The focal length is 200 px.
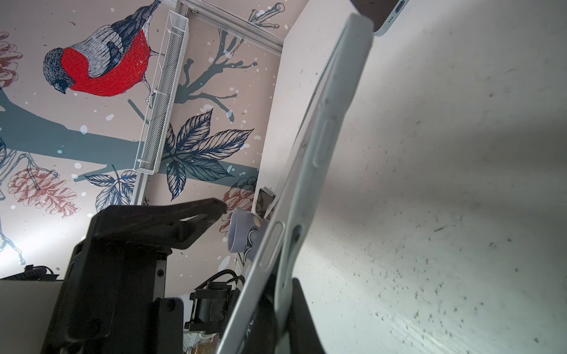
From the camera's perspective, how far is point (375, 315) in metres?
0.20

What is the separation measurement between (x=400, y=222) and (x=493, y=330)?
0.09m

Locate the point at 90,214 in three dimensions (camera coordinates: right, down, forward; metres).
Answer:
(-0.596, 0.118, 0.616)

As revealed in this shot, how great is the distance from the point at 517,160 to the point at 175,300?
255 millimetres

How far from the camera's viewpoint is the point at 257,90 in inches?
30.75

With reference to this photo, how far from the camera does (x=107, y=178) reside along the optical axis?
628 mm

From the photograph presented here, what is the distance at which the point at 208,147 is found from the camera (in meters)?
0.73

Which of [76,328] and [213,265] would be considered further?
[213,265]

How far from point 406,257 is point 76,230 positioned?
0.86m

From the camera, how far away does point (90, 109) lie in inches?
23.86

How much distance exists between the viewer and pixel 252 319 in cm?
7.4

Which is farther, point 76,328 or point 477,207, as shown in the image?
point 477,207

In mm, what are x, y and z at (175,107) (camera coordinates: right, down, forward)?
(-371, -213, 687)

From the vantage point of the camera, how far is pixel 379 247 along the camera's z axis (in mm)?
211

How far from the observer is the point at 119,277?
130mm

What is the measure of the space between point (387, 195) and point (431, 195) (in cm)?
4.4

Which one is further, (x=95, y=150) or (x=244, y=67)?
(x=244, y=67)

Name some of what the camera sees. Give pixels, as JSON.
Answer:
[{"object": "phone case", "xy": [325, 147]}]
